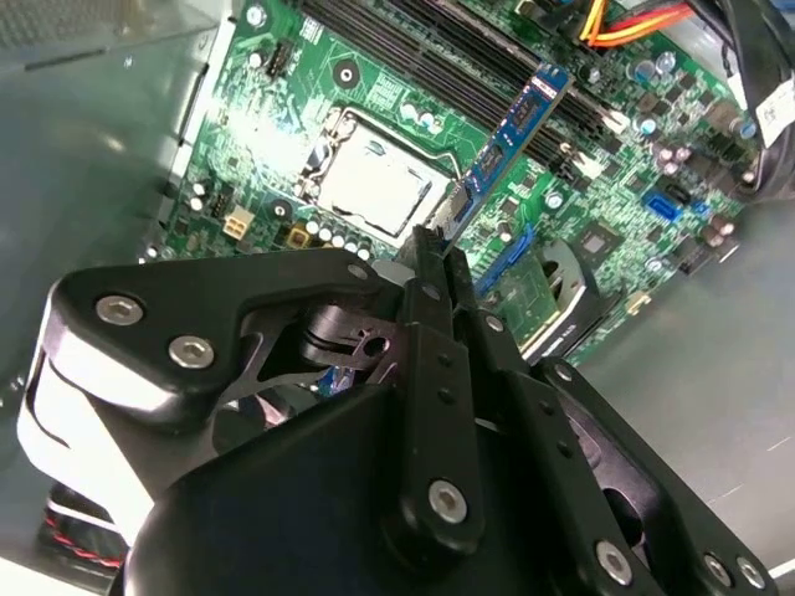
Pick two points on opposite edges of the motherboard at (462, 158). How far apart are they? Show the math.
Physical size ≈ 25.0 cm
Edges: (214, 90), (732, 233)
Size in pixels = sqrt((732 - 214)^2 + (233 - 90)^2) = 537 px
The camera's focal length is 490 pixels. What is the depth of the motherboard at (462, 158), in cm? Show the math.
Distance from the camera = focal length * physical size / size in pixels = 490 * 25.0 / 537 = 22.8 cm
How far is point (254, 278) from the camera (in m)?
0.095
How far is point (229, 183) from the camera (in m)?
0.247
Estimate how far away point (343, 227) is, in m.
0.252
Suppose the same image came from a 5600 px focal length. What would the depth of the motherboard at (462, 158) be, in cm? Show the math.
Distance from the camera = focal length * physical size / size in pixels = 5600 * 25.0 / 537 = 260.7 cm
